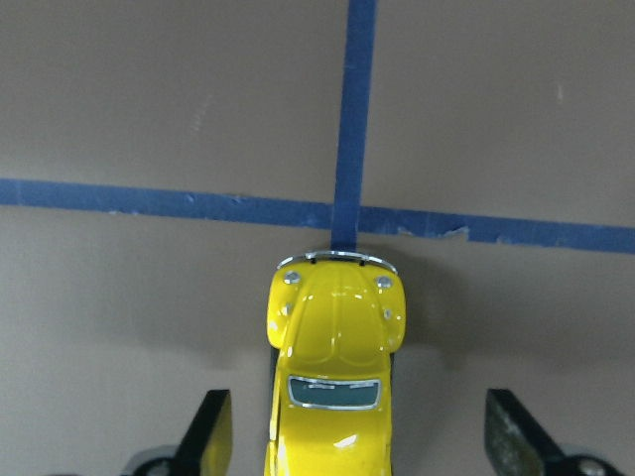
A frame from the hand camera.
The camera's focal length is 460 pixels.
How far is the bench at (x=149, y=100) from where the picture was taken?
16.6 cm
Would you say point (x=72, y=43) lies more than 30 cm from where the camera is?
no
Depth estimate for point (x=170, y=184), please.
17.0 cm
Find the depth of point (x=282, y=170).
16.9 cm
How far is point (x=199, y=186) from where the picture was taken?
17.0 cm
Along the viewing direction, how far away is point (x=417, y=420)?
18.2 cm
